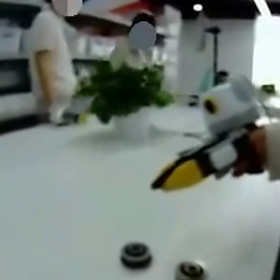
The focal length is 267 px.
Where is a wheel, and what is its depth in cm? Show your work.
Pixel: (135, 255)
Edges: (120, 254), (151, 254)
Size in pixels = 151 - 120 = 31 px
Real size ≈ 4.2 cm
Distance = focal length × real size / size in pixels = 267 × 4.2 / 31 = 36.2 cm
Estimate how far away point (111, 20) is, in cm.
296.7
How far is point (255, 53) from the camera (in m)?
4.625
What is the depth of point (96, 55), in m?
2.948
